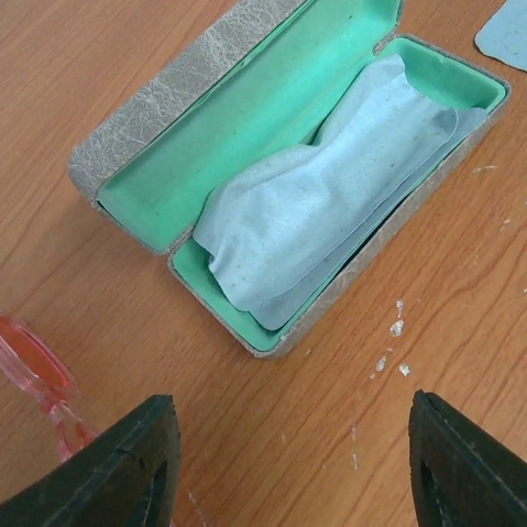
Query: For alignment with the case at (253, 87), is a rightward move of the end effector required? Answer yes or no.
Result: no
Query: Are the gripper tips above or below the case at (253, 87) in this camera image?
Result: below
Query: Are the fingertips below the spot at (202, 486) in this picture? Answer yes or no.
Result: no
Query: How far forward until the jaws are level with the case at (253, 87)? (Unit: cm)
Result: about 12.0 cm
